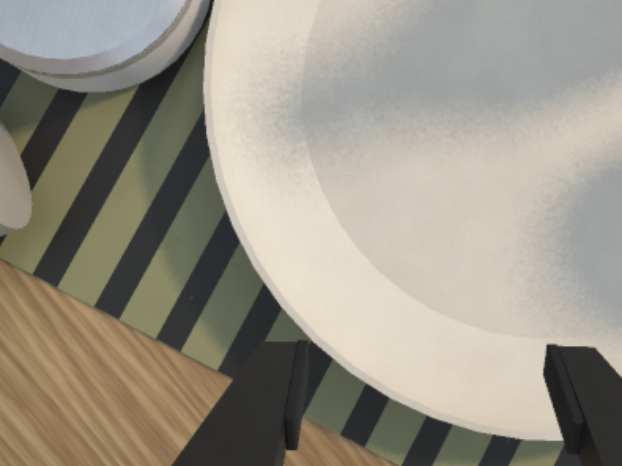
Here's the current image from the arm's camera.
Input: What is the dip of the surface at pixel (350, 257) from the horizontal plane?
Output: 21°
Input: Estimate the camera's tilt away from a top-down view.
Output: 3°
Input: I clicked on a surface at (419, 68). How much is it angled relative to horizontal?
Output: 0°
